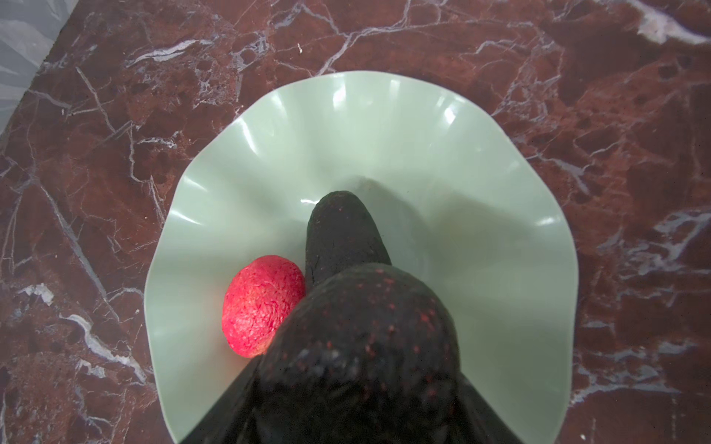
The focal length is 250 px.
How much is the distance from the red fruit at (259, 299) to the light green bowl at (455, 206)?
5.0 in.
